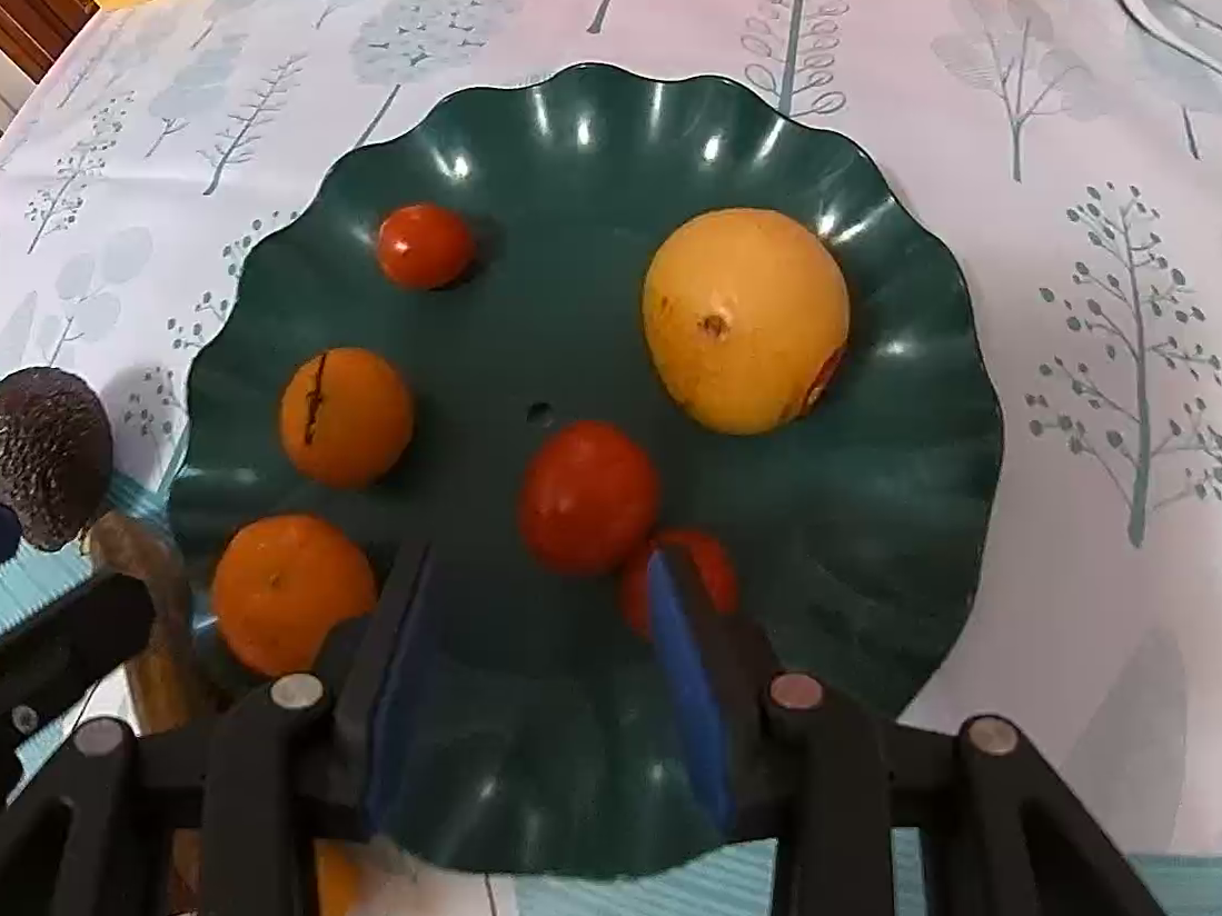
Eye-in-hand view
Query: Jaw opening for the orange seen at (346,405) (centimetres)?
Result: 3.9 centimetres.
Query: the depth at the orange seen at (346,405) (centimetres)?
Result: 17.9 centimetres.
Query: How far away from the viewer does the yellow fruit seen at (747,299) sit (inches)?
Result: 5.6 inches.
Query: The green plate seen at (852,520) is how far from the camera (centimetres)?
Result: 15.6 centimetres.
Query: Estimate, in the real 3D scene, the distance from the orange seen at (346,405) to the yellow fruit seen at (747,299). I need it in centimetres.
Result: 10.7 centimetres.
